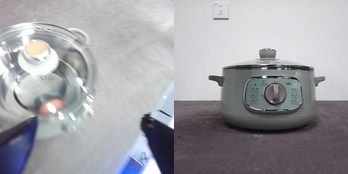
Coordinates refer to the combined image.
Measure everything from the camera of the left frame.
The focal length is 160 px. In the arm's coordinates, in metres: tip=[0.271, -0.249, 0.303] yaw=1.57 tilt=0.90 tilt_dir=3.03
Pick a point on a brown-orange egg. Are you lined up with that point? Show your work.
Brown-orange egg: pixel (51, 106)
Going straight down, the gripper lands at: (72, 162)
Gap right in the image ≈ -0.055 m
Gap up in the image ≈ 0.106 m
Image right, in the arm's axes = (cos(yaw), sin(yaw)) = (cos(1.57), sin(1.57)) = (0.001, 1.000)
Image up, in the arm's axes = (-sin(yaw), cos(yaw)) = (-1.000, 0.001)
Move = gap right × image right + gap up × image up = -0.055 × (0.001, 1.000) + 0.106 × (-1.000, 0.001) = (-0.106, -0.055) m
Goal = tip + move = (0.271, -0.249) + (-0.106, -0.055) = (0.165, -0.304) m
Distance to move = √((-0.106)² + (-0.055)²) = 0.119 m
Lined up (within 0.02 m)? 0.119 ≥ 0.02, so no
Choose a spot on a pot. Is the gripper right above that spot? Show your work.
Pot: pixel (55, 128)
Going straight down, the gripper lands at: (72, 162)
Gap right in the image ≈ -0.043 m
Gap up in the image ≈ 0.054 m
Image right, in the arm's axes = (cos(yaw), sin(yaw)) = (cos(1.57), sin(1.57)) = (0.001, 1.000)
Image up, in the arm's axes = (-sin(yaw), cos(yaw)) = (-1.000, 0.001)
Move = gap right × image right + gap up × image up = -0.043 × (0.001, 1.000) + 0.054 × (-1.000, 0.001) = (-0.054, -0.043) m
Goal = tip + move = (0.271, -0.249) + (-0.054, -0.043) = (0.217, -0.292) m
Distance to move = √((-0.054)² + (-0.043)²) = 0.069 m
Lined up (within 0.02 m)? 0.069 ≥ 0.02, so no
